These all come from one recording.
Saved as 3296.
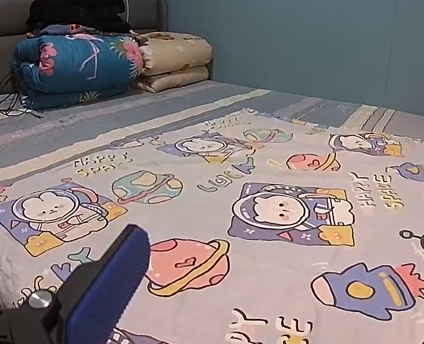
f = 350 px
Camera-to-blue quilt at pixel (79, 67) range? The camera sees the blue quilt at pixel (79, 67) at a depth of 1.49 m.
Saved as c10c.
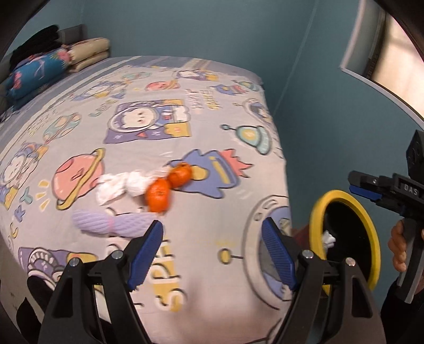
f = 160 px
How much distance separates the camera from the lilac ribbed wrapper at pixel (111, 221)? The lilac ribbed wrapper at pixel (111, 221) lies at roughly 0.21 m from the camera.
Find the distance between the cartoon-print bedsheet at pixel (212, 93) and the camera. The cartoon-print bedsheet at pixel (212, 93) has a depth from the camera of 0.65 m.
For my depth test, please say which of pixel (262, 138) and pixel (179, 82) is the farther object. From the camera's viewpoint, the farther of pixel (262, 138) and pixel (179, 82) is pixel (179, 82).
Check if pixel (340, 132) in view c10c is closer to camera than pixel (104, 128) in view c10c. No.
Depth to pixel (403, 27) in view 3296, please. The range from the camera to pixel (403, 27) in view 3296 is 1.51 m.
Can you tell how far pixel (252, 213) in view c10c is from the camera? Seen from the camera, pixel (252, 213) in view c10c lies at a depth of 0.31 m.
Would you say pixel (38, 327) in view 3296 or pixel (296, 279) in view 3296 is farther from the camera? Of pixel (38, 327) in view 3296 and pixel (296, 279) in view 3296, the more remote from the camera is pixel (296, 279) in view 3296.
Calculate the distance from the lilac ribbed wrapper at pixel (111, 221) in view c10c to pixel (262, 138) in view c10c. The distance separating the lilac ribbed wrapper at pixel (111, 221) in view c10c and pixel (262, 138) in view c10c is roughly 0.46 m.
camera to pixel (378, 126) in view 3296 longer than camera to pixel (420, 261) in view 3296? Yes.
